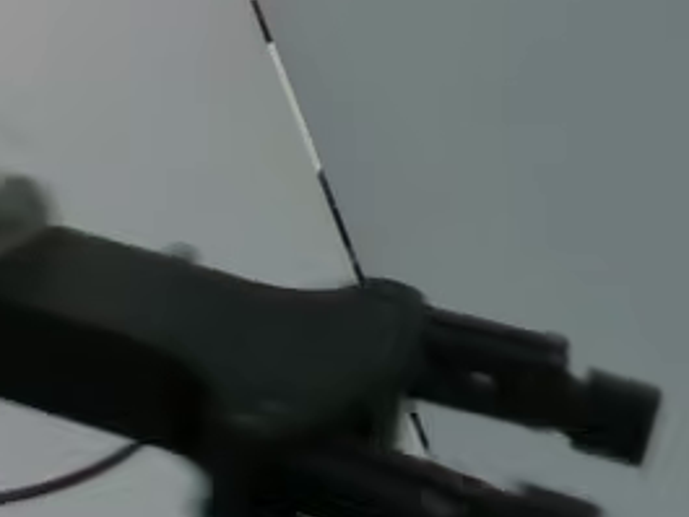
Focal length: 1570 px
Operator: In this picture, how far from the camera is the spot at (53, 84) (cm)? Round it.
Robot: 93cm
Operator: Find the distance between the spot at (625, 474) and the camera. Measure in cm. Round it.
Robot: 81cm
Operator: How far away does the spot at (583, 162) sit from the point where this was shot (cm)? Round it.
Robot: 75cm
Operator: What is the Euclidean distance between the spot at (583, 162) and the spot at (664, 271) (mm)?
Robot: 67mm
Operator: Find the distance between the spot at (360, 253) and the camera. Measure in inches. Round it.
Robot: 39in
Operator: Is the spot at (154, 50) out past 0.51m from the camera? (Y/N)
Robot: Y
